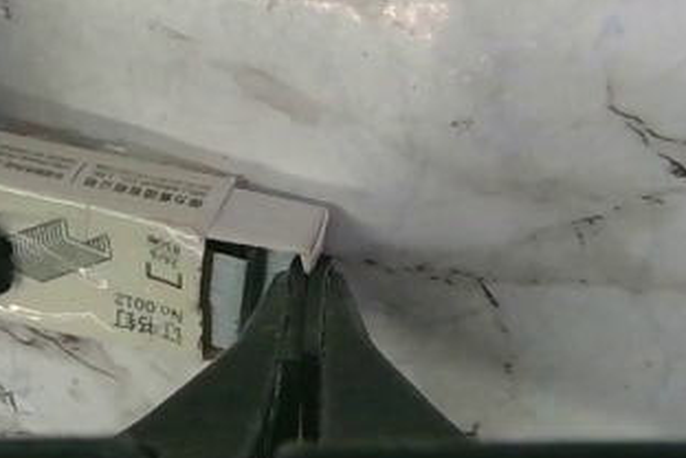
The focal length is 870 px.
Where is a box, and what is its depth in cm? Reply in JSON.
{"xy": [150, 252], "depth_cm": 14.6}
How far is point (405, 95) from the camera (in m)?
0.137
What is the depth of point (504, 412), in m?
0.158
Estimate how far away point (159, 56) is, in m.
0.148
